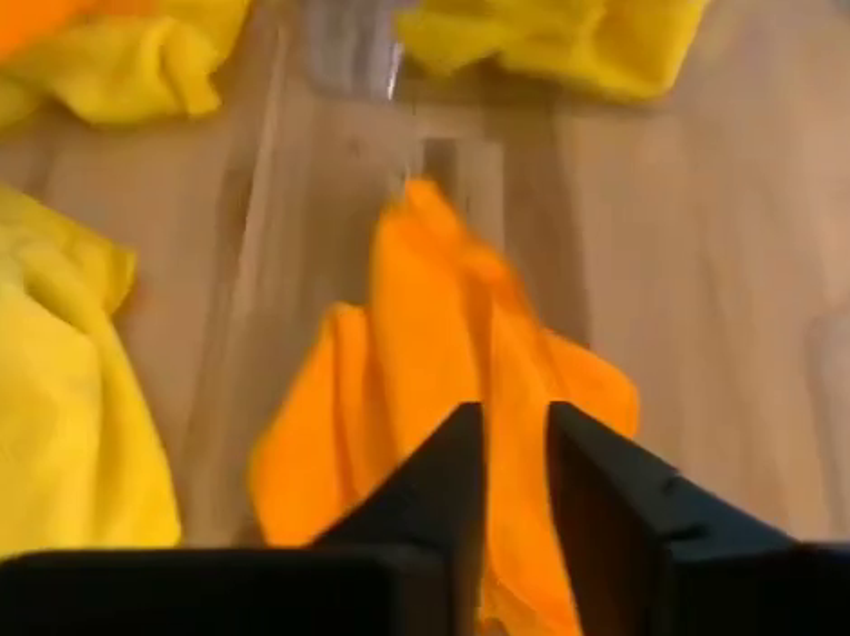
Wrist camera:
To centre the yellow towel at pixel x=606, y=46 in view, should the wrist camera pan right or left? right
If you stood opposite the camera facing the lens, which side is the yellow cloth at pixel x=123, y=69 on, right or left? right
Which side border of the image, left or right, has less space between it and the yellow cloth at pixel x=123, y=69? left
